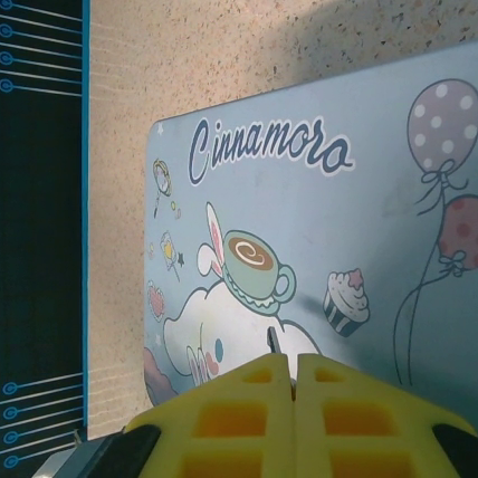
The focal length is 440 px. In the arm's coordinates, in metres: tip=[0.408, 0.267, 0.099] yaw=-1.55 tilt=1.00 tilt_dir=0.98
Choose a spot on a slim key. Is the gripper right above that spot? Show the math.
Slim key: pixel (273, 342)
Spot straight below the gripper: (336, 366)
Error right in the image ≈ -0.024 m
Error up in the image ≈ 0.000 m
Image right, in the arm's axes = (cos(yaw), sin(yaw)) = (cos(-1.55), sin(-1.55)) = (0.021, -1.000)
Image up, in the arm's axes = (-sin(yaw), cos(yaw)) = (1.000, 0.021)
Move = error right · image right + error up · image up = -0.024 · (0.021, -1.000) + 0.000 · (1.000, 0.021) = (-0.001, 0.024) m
Target = tip + move = (0.408, 0.267) + (-0.001, 0.024) = (0.407, 0.291) m
Distance to move = √((-0.001)² + 0.024²) = 0.024 m
Lined up (within 0.02 m)? 0.024 ≥ 0.02, so no
